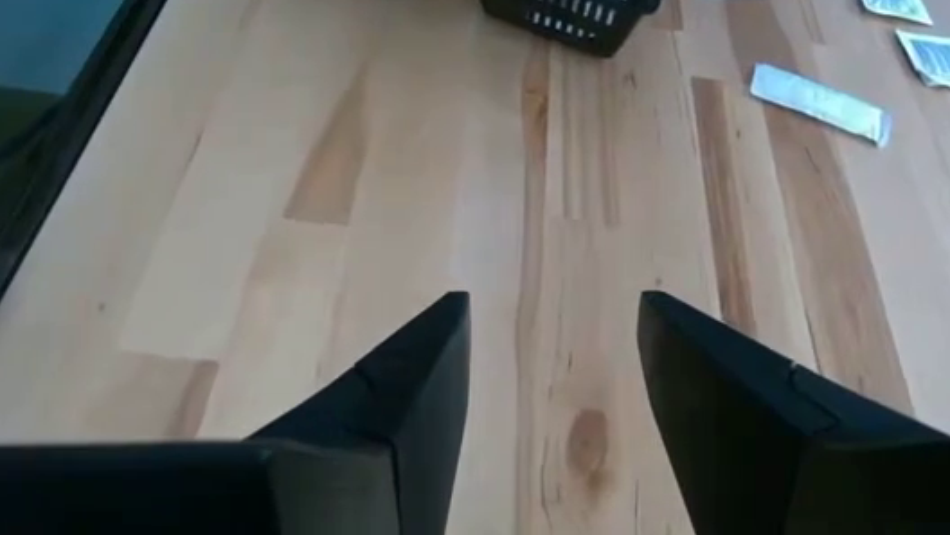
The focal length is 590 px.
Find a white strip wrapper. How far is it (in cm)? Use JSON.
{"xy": [787, 89], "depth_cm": 36.5}
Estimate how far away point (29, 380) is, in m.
0.227
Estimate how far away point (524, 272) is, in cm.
27.8
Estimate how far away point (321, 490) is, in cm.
4.1
